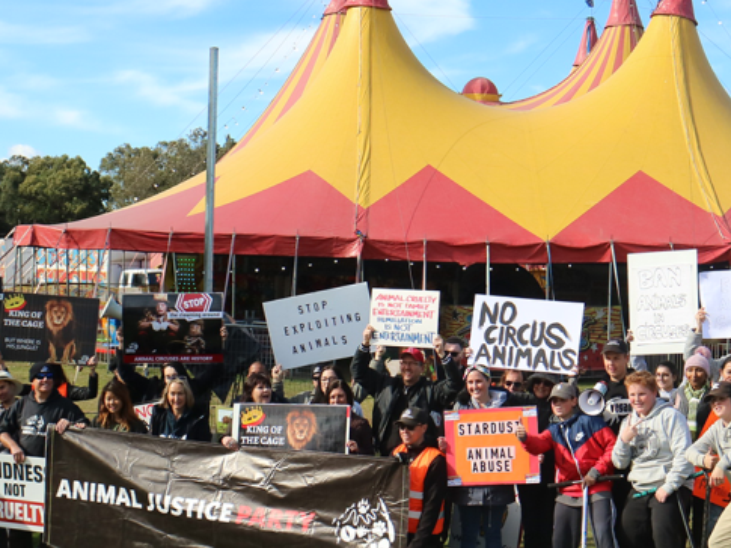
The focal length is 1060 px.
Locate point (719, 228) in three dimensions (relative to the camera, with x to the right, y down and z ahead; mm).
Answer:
(6337, -824, 18715)

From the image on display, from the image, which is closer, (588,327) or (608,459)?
(608,459)

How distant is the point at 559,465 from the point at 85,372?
1302cm

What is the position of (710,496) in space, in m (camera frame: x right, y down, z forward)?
(2.33, 1.50, 7.02)

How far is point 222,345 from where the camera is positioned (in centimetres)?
1027

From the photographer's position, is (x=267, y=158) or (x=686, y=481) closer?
(x=686, y=481)

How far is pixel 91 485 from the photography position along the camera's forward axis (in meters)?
7.42

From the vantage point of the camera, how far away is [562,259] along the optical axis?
18368 mm

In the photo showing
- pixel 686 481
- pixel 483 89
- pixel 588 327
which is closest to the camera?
pixel 686 481

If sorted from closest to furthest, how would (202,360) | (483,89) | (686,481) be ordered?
(686,481) → (202,360) → (483,89)

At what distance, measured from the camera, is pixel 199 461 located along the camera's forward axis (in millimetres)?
7191

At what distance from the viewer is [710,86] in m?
22.3

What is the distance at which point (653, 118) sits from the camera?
69.2 feet

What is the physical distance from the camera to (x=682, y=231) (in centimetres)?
1868

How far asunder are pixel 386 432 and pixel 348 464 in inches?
42.2

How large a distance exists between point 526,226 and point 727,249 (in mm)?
3498

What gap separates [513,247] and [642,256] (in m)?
6.40

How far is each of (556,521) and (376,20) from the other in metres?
16.4

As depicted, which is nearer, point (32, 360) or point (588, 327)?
point (32, 360)

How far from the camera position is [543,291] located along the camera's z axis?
20.6 metres

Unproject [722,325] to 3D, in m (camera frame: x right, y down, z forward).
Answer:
(3.96, 0.58, 11.58)

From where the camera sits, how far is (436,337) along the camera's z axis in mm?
9698

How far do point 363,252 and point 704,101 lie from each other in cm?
854
